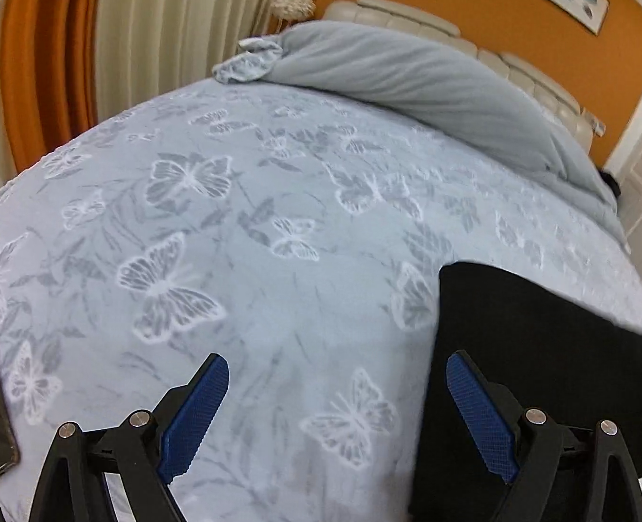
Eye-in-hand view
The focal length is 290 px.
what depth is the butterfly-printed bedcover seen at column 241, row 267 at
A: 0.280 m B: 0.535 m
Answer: A
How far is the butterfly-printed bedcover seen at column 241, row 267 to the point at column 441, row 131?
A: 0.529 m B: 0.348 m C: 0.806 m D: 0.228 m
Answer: C
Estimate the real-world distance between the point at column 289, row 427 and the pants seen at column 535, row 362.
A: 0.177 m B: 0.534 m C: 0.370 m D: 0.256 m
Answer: D
